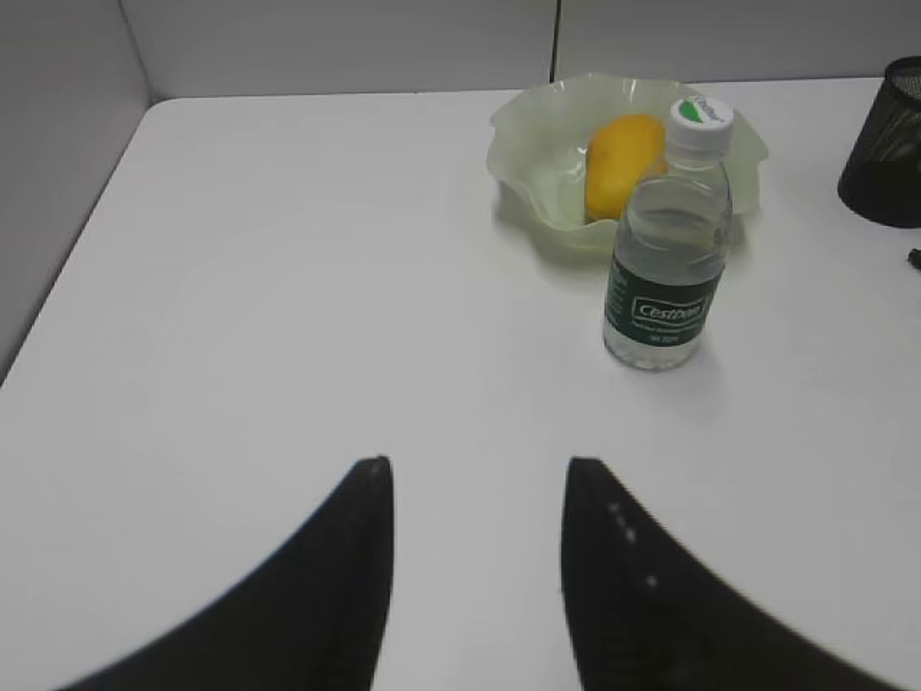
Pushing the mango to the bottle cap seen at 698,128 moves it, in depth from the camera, closer
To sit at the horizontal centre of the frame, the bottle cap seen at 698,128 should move left.
